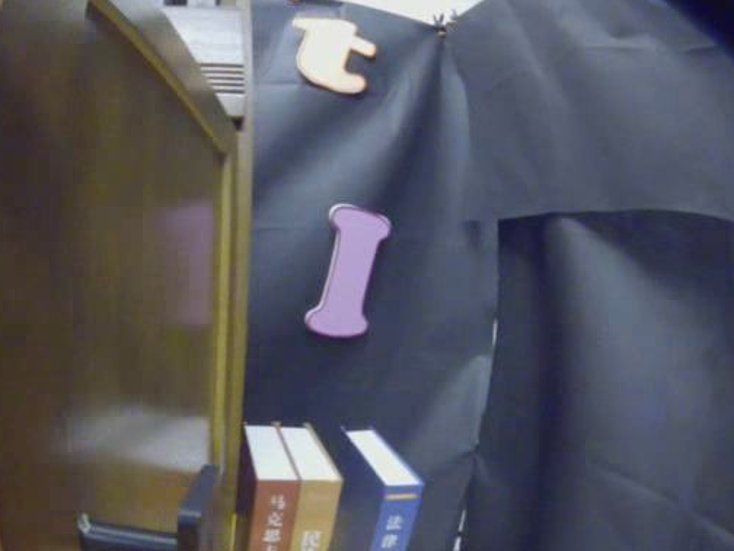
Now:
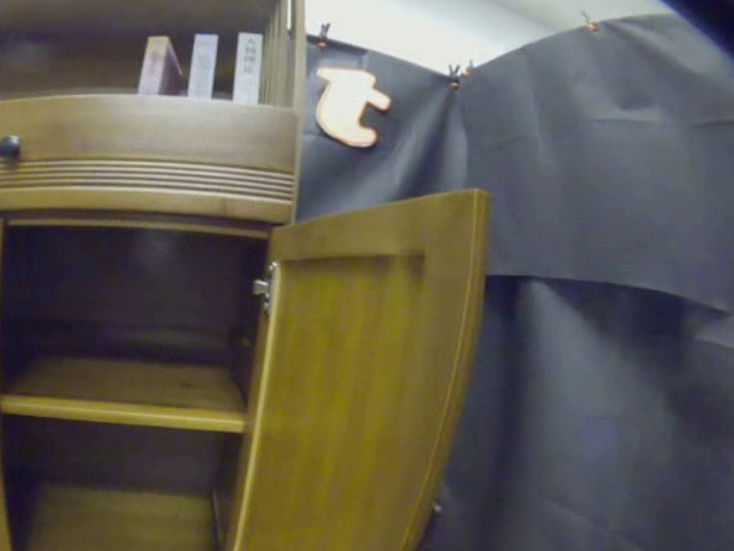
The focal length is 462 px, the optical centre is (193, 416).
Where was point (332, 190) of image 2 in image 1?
[326, 136]
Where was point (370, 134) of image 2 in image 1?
[358, 81]
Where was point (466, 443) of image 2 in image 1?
[502, 413]
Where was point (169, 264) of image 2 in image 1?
hidden
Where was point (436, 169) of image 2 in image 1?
[435, 115]
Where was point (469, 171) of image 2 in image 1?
[471, 114]
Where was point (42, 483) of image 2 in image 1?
hidden
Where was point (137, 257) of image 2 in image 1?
hidden
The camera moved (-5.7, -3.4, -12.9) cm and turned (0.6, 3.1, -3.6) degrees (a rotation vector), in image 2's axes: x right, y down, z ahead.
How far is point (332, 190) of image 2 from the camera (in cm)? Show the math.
Match in image 1: (326, 136)
Lens distortion: too large to triangulate
Depth by eye ≈ 89.1 cm
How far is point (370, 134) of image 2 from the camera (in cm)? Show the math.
Match in image 1: (358, 81)
Lens distortion: too large to triangulate
Depth by eye ≈ 85.4 cm
